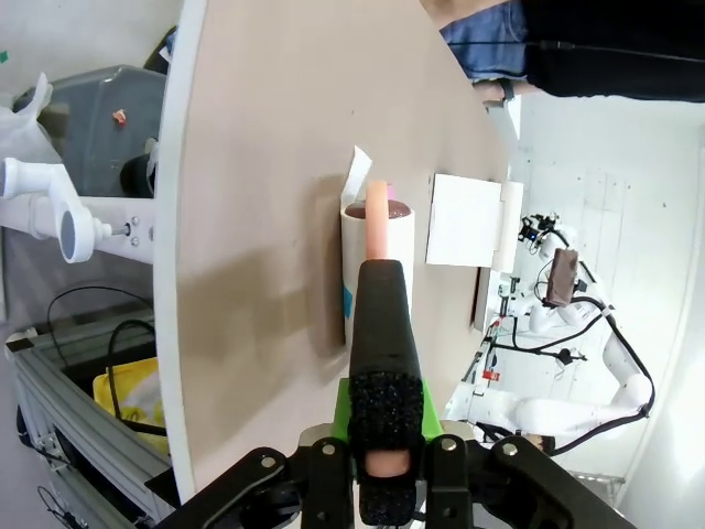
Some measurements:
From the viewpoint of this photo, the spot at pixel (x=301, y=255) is 219 millimeters away.
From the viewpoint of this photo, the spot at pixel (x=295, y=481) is 89 millimeters away.
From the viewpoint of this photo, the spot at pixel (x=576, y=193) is 3317 millimeters away.
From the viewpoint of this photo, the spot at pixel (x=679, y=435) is 2328 millimeters away.
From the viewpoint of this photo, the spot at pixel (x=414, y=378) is 105 millimeters away.
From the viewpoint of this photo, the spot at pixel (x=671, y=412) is 2631 millimeters away.
